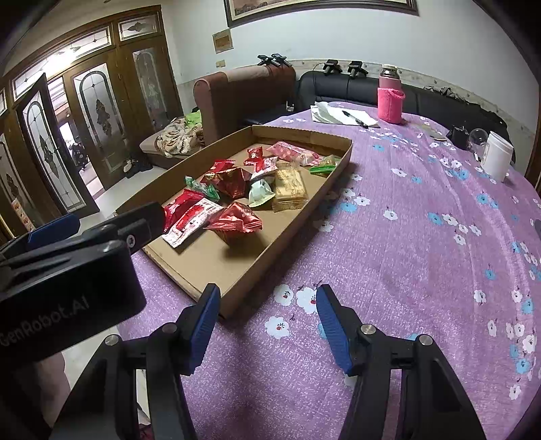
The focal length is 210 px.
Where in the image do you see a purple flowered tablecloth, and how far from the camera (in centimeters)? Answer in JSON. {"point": [423, 237], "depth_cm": 19}
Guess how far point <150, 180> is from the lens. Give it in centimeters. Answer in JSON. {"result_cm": 214}
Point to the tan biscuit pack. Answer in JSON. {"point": [289, 186]}
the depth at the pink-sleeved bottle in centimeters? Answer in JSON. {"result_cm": 42}
